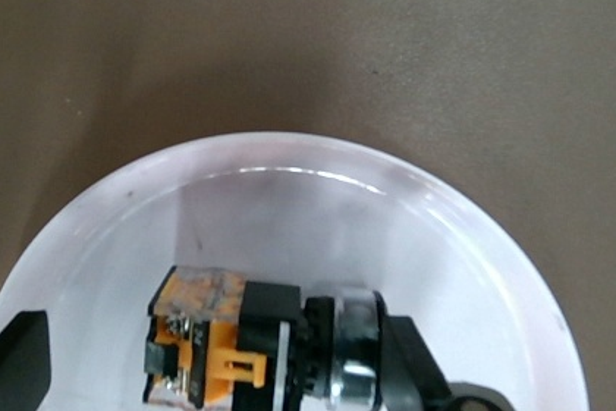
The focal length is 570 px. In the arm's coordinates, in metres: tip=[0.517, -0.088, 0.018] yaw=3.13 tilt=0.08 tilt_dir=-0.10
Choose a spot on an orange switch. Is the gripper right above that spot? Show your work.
Orange switch: at (225, 342)
Going straight down, the gripper lands at: (221, 329)
Offset right in the image ≈ 0.003 m
Offset up in the image ≈ 0.002 m
Image right, in the arm's axes = (cos(yaw), sin(yaw)) = (cos(3.13), sin(3.13)) = (-1.000, 0.012)
Image up, in the arm's axes = (-sin(yaw), cos(yaw)) = (-0.012, -1.000)
Move = offset right × image right + offset up × image up = 0.003 × (-1.000, 0.012) + 0.002 × (-0.012, -1.000) = (-0.003, -0.002) m
Goal = tip + move = (0.517, -0.088) + (-0.003, -0.002) = (0.514, -0.090) m
Distance to move = √((-0.003)² + (-0.002)²) = 0.004 m
Lined up (within 0.02 m)? 0.004 < 0.02, so yes
